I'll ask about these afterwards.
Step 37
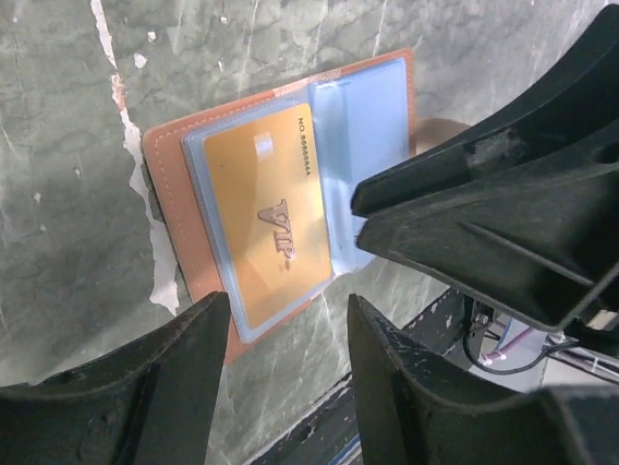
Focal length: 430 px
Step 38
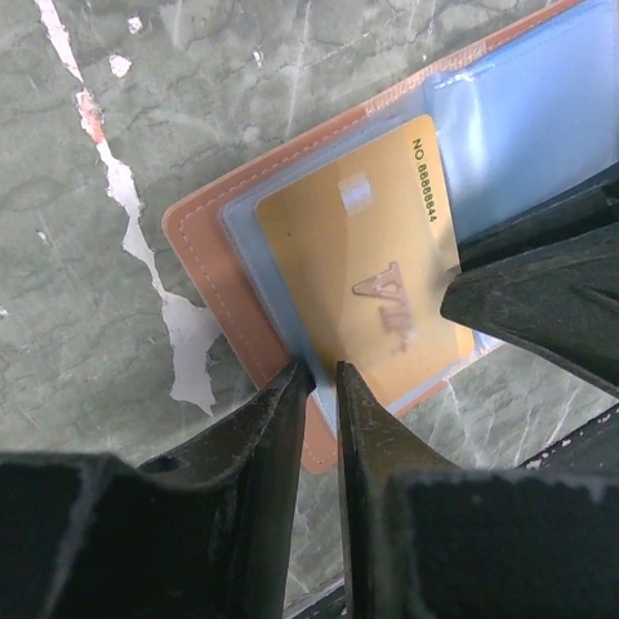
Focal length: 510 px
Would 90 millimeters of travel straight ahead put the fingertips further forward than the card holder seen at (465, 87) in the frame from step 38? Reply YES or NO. YES
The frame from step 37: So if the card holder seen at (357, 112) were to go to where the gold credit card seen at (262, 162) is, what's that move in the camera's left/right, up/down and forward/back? Left by 41 millimeters / down by 30 millimeters / back by 32 millimeters
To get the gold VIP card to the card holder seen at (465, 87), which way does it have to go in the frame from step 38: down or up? Up
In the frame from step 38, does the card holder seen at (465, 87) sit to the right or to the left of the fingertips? Right
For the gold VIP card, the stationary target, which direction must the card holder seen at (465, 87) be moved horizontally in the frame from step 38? Left
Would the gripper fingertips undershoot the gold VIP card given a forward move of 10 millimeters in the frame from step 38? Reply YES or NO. YES
